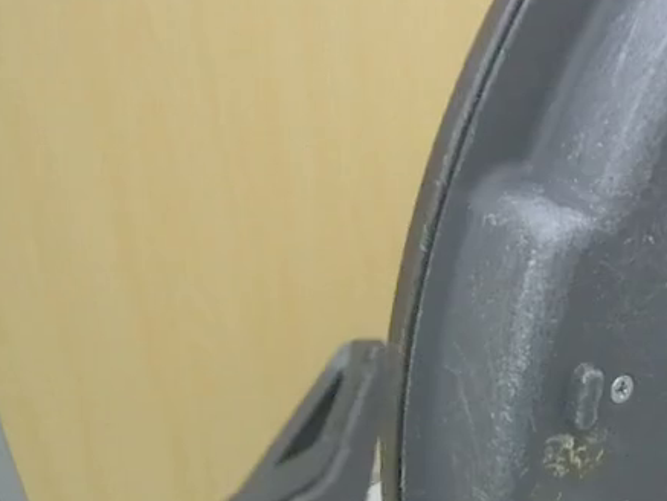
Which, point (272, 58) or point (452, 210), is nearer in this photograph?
point (452, 210)

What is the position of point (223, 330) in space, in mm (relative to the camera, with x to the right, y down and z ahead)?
(-100, 79, 763)

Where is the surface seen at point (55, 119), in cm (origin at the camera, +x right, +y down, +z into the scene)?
(-19.8, -9.4, 63.6)

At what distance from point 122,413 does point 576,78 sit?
2.086 ft

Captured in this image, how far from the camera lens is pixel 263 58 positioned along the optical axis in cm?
70.6

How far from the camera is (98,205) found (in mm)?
670

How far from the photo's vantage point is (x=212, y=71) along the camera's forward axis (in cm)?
68.8

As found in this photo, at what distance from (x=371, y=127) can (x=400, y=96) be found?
0.046m

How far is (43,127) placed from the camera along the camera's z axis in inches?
24.94

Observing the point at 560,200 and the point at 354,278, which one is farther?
the point at 354,278

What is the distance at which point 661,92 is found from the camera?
0.161 meters

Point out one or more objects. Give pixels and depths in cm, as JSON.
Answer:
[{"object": "door", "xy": [647, 168], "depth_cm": 16.0}]

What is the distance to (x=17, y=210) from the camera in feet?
2.101

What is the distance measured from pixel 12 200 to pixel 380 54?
0.342 meters

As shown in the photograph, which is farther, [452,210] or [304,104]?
[304,104]

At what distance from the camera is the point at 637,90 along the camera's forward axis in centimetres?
16.2

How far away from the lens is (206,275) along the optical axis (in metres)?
0.738

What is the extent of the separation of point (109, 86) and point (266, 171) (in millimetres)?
150
